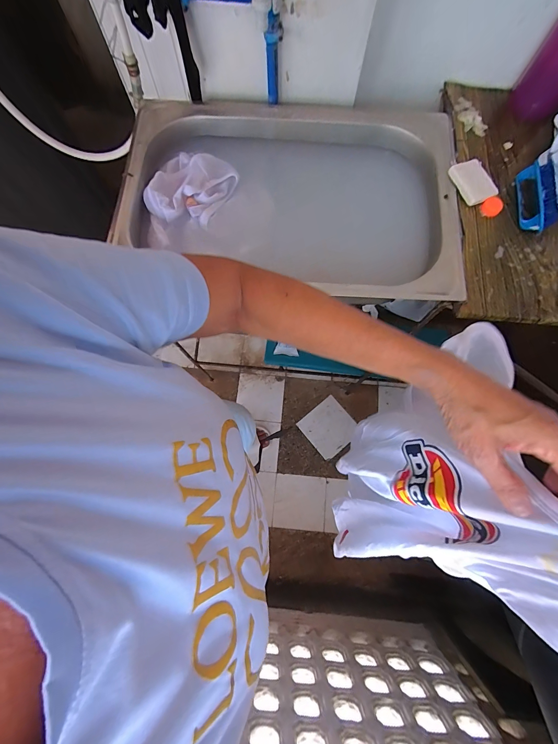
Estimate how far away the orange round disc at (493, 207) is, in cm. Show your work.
Edge pixels: (479, 207), (503, 207)
Actual span ≈ 4.2 cm
Apparent span = 503 - 479 = 24 px
Focal length ≈ 310 px
Depth = focal length · actual span / apparent span = 310 · 4.2 / 24 = 54.2 cm
